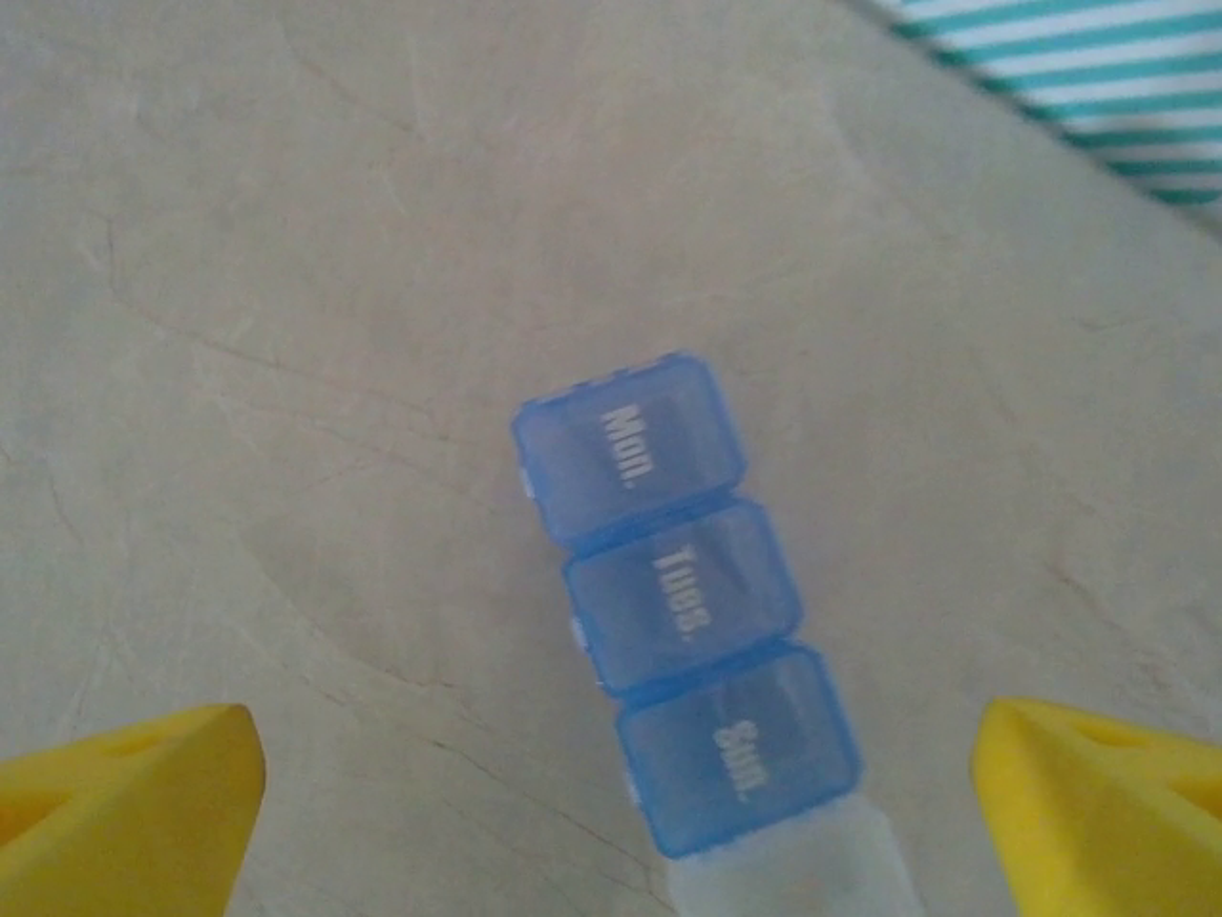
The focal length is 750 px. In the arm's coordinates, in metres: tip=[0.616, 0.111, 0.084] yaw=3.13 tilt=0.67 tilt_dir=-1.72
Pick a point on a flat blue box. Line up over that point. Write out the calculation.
Flat blue box: at (678, 612)
Going straight down, the gripper lands at: (582, 693)
Offset right in the image ≈ 0.016 m
Offset up in the image ≈ 0.016 m
Image right, in the arm's axes = (cos(yaw), sin(yaw)) = (cos(3.13), sin(3.13)) = (-1.000, 0.012)
Image up, in the arm's axes = (-sin(yaw), cos(yaw)) = (-0.012, -1.000)
Move = offset right × image right + offset up × image up = 0.016 × (-1.000, 0.012) + 0.016 × (-0.012, -1.000) = (-0.016, -0.016) m
Target = tip + move = (0.616, 0.111) + (-0.016, -0.016) = (0.600, 0.095) m
Distance to move = √((-0.016)² + (-0.016)²) = 0.023 m
Lined up to begin with (within 0.02 m)? 0.023 ≥ 0.02, so no
